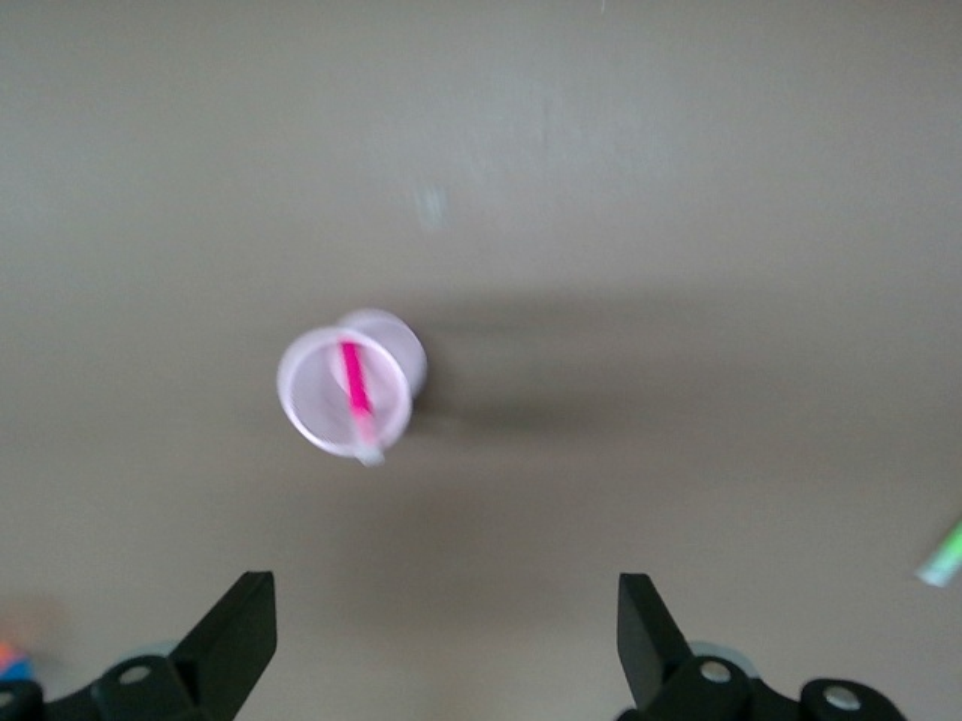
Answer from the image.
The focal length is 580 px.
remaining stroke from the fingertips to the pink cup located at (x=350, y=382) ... 0.290m
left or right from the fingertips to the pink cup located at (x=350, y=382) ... Left
